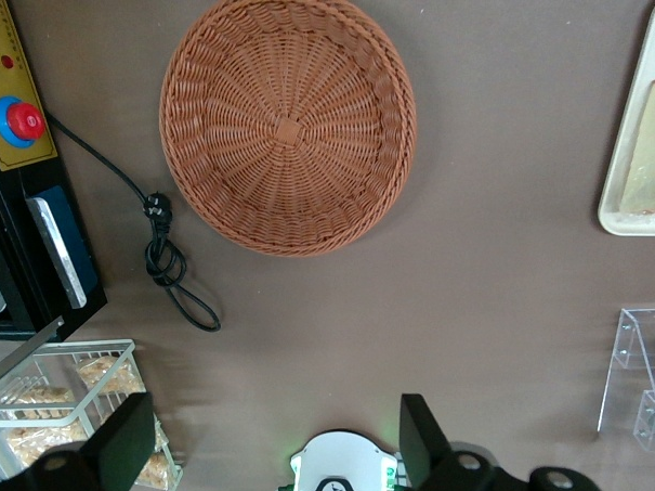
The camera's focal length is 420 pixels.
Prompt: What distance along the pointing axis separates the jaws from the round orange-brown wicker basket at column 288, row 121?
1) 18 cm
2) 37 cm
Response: 2)

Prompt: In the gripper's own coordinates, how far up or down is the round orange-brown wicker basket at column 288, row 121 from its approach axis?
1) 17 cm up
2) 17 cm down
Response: 1)

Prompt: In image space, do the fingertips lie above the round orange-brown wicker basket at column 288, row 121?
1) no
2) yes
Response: 1)

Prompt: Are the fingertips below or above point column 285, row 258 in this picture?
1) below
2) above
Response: 1)

